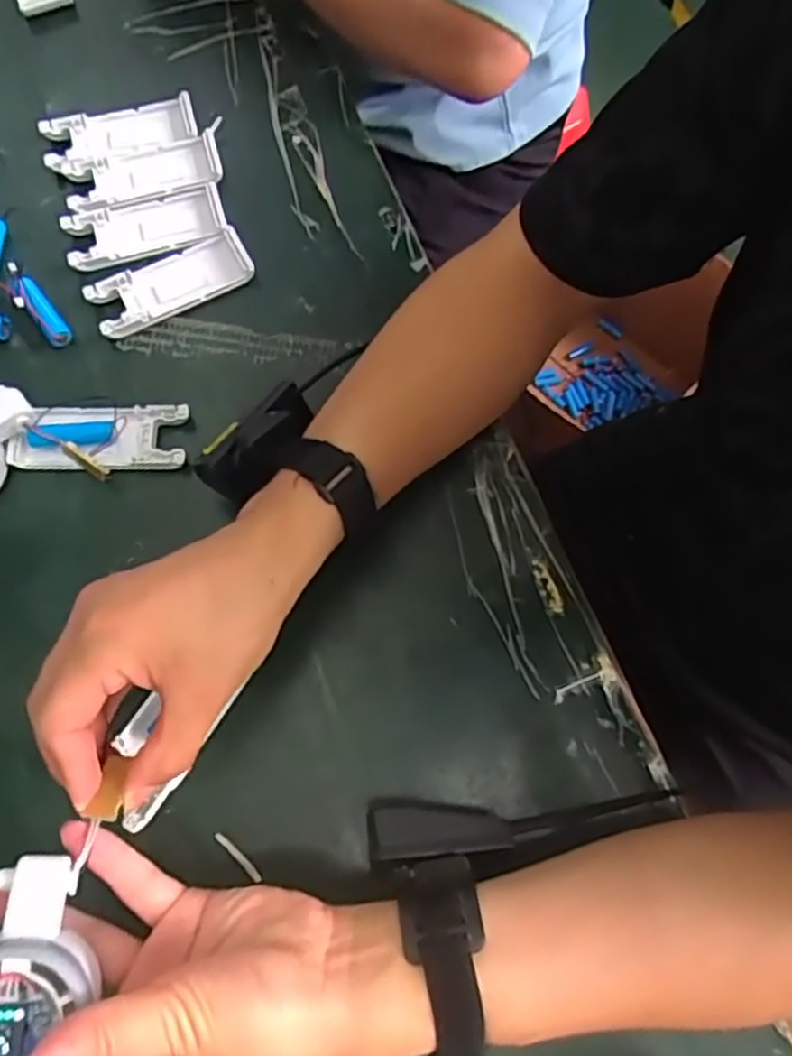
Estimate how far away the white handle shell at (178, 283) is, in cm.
46.0
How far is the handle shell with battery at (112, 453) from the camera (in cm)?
42.9
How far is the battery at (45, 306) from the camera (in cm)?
44.2
